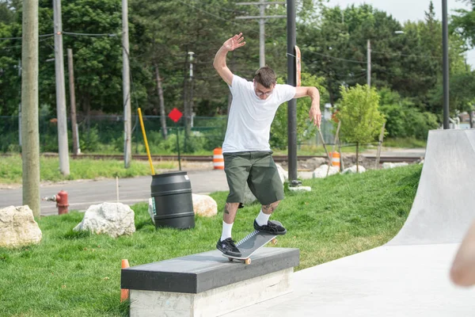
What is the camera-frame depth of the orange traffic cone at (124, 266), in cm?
647.3
